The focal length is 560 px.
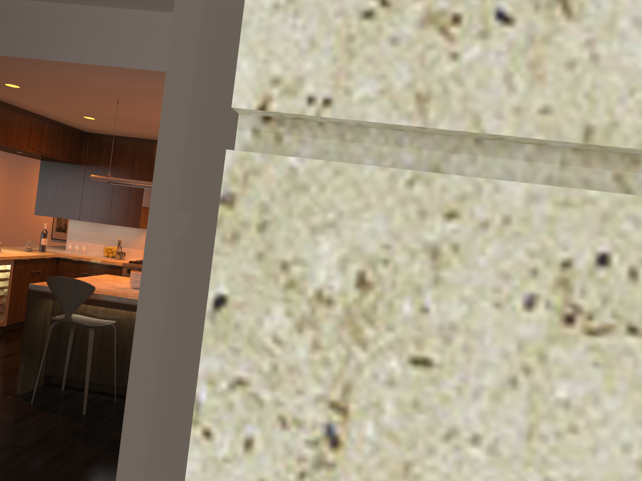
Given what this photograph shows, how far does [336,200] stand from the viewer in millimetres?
245

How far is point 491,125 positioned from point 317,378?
13cm

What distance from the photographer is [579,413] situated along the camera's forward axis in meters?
0.23

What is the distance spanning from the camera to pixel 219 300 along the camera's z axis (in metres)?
0.25

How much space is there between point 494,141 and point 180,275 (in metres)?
0.19

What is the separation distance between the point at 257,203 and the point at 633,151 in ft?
0.54

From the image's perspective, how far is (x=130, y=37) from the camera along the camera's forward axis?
152 inches

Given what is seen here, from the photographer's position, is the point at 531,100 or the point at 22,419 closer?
the point at 531,100

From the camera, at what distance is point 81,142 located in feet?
24.7

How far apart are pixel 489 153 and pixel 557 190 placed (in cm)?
3

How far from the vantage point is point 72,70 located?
4138 mm

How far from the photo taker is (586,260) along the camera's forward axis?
0.76 ft

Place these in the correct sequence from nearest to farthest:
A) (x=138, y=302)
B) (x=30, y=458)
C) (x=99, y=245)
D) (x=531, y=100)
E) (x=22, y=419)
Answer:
(x=531, y=100) → (x=138, y=302) → (x=30, y=458) → (x=22, y=419) → (x=99, y=245)

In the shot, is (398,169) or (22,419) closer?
(398,169)

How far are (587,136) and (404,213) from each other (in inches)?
3.2

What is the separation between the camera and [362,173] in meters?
0.24

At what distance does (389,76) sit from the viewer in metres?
0.24

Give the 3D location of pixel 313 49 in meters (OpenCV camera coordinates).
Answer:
(0.00, -0.08, 0.25)

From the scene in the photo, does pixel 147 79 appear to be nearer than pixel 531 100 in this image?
No

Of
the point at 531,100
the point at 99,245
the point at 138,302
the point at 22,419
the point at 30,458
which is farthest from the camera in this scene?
the point at 99,245

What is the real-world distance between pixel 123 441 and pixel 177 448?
0.11ft

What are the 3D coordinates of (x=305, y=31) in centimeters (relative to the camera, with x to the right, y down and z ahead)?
(-1, -9, 25)

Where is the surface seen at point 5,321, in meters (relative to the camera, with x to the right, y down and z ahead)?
(-3.64, 0.94, 6.41)
